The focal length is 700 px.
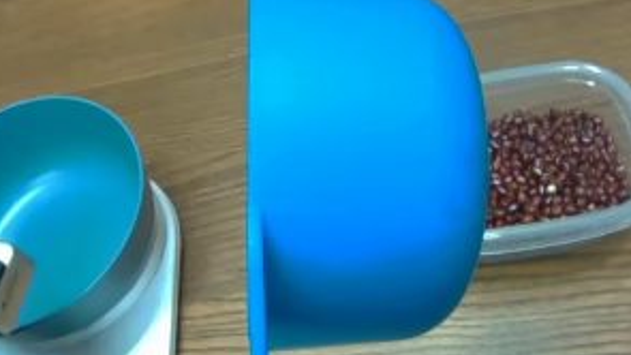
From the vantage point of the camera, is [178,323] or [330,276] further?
[178,323]

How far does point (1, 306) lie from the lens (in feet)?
1.013

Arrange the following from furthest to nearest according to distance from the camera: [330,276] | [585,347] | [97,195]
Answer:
[97,195] → [585,347] → [330,276]

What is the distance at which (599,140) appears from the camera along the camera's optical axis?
441mm

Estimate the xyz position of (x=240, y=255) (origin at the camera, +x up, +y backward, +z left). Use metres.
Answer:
(-0.055, -0.494, 0.054)

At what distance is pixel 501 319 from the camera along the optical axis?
0.439 m

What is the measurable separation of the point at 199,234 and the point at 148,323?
8.1 cm

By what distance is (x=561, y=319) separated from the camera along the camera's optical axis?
43.3cm

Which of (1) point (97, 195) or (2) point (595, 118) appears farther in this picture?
(1) point (97, 195)

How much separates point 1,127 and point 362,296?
0.428 meters

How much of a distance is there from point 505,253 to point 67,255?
0.290 metres

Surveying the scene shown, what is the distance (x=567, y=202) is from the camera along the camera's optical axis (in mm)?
417

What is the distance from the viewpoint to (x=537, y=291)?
17.48 inches

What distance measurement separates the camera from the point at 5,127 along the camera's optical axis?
0.468m

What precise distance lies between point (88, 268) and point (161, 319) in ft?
0.204

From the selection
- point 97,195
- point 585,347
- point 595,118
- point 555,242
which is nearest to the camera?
point 555,242

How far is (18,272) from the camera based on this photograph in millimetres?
321

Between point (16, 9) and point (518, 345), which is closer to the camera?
point (518, 345)

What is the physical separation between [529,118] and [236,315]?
235mm

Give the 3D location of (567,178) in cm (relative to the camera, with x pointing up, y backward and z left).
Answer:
(-0.1, -42.8, -15.3)

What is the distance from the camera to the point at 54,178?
49.8 centimetres

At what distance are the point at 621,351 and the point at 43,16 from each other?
0.574 m

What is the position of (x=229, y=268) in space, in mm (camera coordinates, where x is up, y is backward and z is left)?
(-64, -490, 61)
